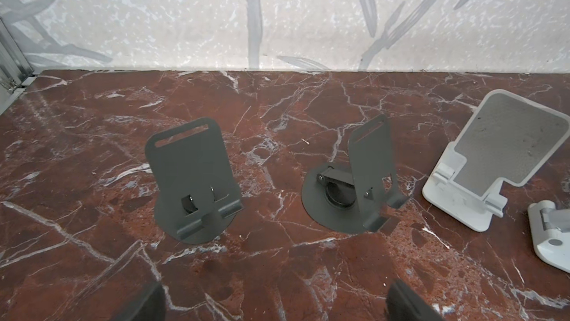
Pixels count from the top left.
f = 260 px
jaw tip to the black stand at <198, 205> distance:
141 millimeters
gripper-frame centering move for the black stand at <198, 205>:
65 millimeters to the left; 53 millimeters down
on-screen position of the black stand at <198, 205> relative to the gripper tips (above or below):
above
